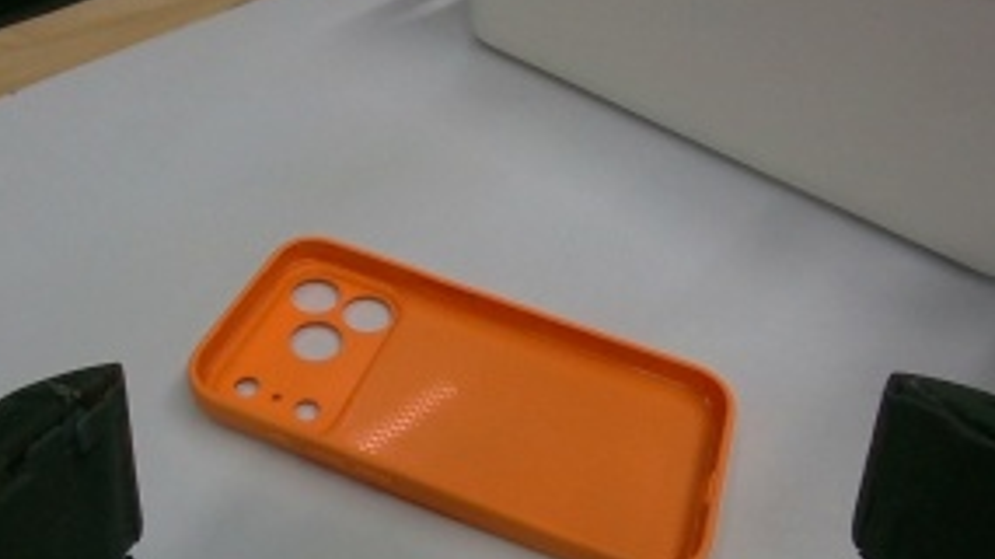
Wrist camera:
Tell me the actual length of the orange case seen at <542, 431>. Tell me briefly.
Best guess, 6.2 inches.
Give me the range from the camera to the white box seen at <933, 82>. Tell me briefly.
Roughly 9.9 inches from the viewpoint.
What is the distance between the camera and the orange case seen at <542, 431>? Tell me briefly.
Looks like 8.9 inches.
